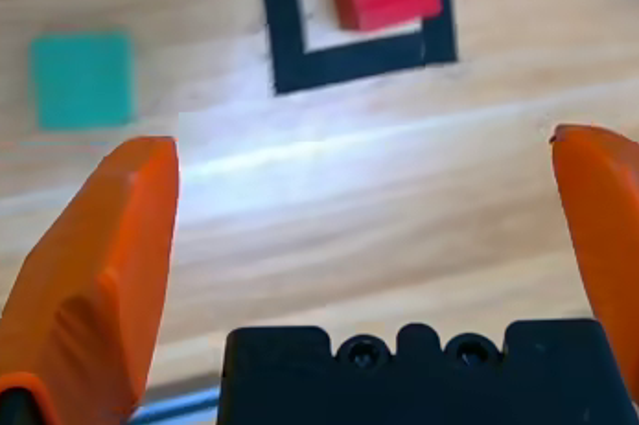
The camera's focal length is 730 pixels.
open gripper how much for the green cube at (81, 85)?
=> Approx. 1.6 in
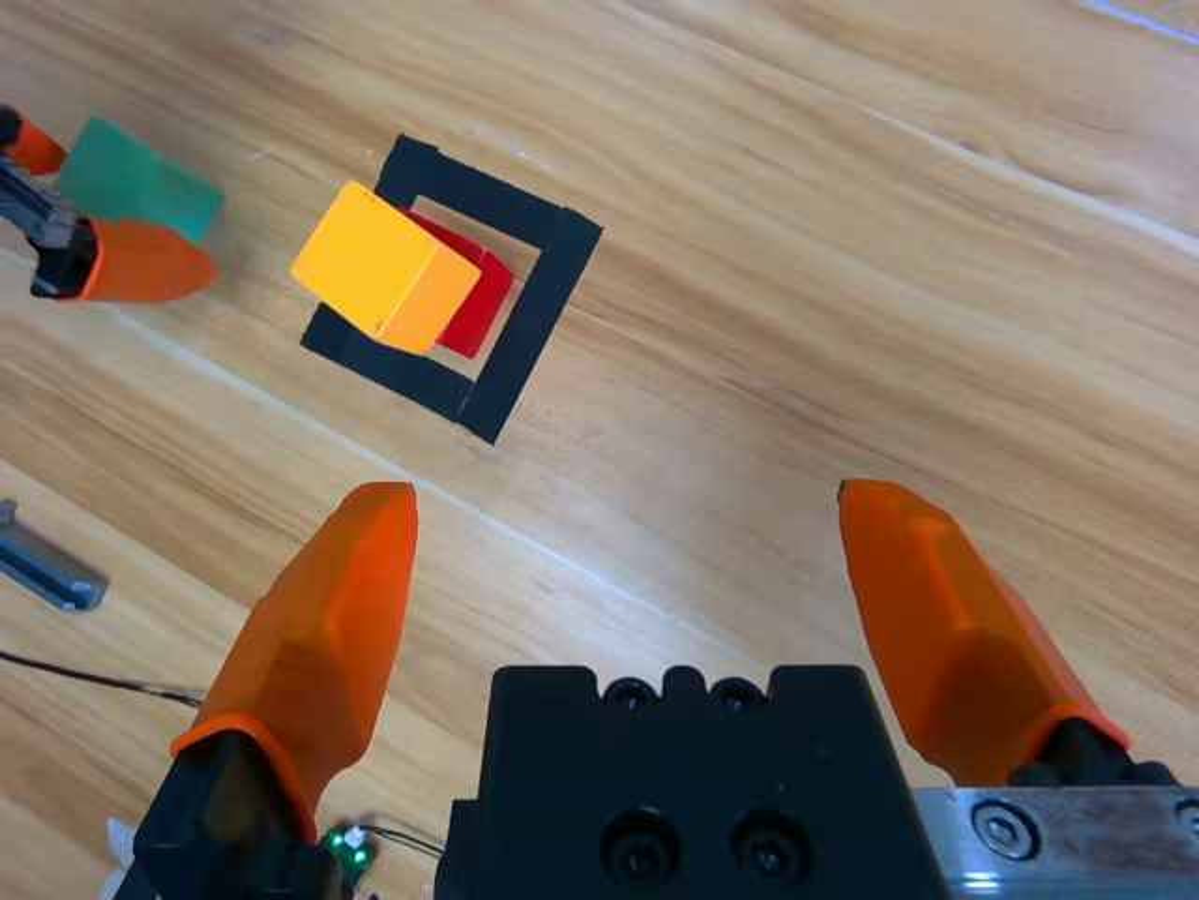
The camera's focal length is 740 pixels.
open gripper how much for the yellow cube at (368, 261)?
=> Approx. 2.1 in
